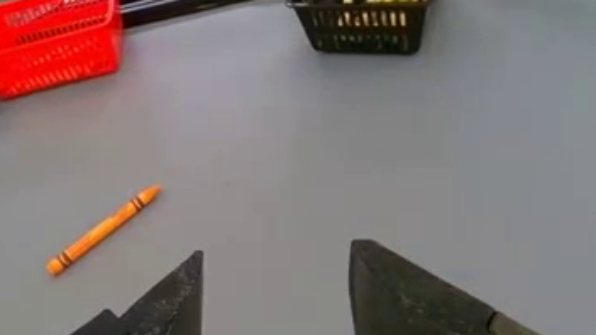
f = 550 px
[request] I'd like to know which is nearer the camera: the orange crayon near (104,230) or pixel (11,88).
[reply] The orange crayon near (104,230)
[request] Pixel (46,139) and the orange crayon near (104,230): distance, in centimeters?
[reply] 14.8 centimeters
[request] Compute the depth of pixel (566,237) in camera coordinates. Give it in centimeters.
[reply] 30.3 centimeters
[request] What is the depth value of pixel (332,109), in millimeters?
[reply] 417 millimeters
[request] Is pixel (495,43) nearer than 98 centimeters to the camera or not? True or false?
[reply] True
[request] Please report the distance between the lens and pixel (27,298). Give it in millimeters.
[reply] 316 millimeters
